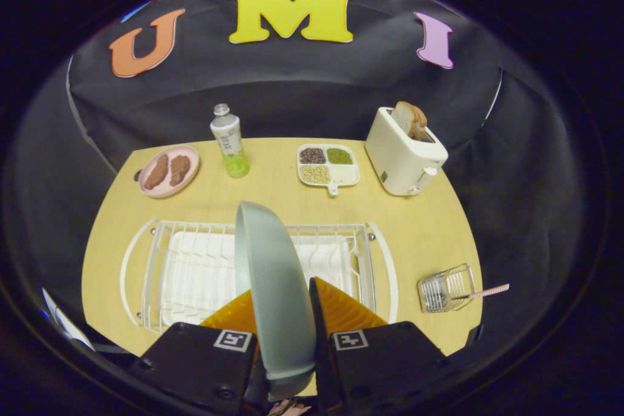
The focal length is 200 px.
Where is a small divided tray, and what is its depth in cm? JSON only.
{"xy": [321, 173], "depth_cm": 51.2}
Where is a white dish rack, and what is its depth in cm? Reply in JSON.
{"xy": [190, 288], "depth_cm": 31.3}
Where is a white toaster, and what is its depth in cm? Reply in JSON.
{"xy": [407, 159], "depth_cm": 37.1}
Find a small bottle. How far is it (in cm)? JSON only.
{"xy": [225, 125], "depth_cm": 36.8}
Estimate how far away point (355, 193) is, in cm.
48.8
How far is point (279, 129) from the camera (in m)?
0.62
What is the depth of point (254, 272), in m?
0.09
